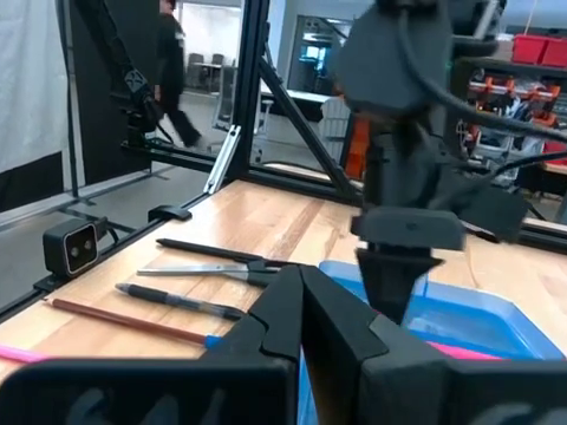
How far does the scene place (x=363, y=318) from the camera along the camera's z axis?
2.85 inches

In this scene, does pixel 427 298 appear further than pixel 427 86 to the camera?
Yes

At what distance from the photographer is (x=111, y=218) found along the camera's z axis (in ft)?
7.533

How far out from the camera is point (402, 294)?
0.891ft

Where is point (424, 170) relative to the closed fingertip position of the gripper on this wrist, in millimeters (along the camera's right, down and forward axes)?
(93, -48, 161)

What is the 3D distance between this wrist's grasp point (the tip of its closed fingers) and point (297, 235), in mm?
449

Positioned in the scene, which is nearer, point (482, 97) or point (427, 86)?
point (427, 86)

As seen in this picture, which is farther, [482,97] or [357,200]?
[482,97]

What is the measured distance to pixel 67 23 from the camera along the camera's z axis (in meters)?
2.092

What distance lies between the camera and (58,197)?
2341 millimetres

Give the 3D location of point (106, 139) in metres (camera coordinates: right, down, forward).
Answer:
(-1.234, -0.507, 2.595)

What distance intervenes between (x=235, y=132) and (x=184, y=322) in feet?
1.498

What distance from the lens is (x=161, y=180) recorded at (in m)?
3.064

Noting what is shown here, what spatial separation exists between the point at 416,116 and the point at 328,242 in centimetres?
34.8

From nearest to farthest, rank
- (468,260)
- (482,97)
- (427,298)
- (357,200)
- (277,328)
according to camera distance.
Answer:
(277,328) → (427,298) → (468,260) → (357,200) → (482,97)

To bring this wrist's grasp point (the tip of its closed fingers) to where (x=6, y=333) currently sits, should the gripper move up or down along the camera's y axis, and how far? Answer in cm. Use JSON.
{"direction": "down", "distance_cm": 8.1}

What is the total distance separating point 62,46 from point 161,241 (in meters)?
2.200

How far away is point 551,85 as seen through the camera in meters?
1.850

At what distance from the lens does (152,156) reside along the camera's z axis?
818 millimetres

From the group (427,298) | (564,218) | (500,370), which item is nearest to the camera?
(500,370)

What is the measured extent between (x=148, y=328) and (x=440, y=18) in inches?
12.51

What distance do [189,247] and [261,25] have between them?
0.426 m

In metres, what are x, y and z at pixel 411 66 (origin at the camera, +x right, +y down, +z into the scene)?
(0.069, -0.079, 0.210)

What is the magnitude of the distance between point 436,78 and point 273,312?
0.188m

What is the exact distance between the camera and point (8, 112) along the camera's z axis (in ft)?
6.264

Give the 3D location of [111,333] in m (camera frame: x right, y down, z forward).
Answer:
(-0.148, 0.104, 0.318)

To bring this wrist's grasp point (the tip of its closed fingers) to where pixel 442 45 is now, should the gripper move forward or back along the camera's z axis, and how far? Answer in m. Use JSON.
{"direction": "forward", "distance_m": 0.113}
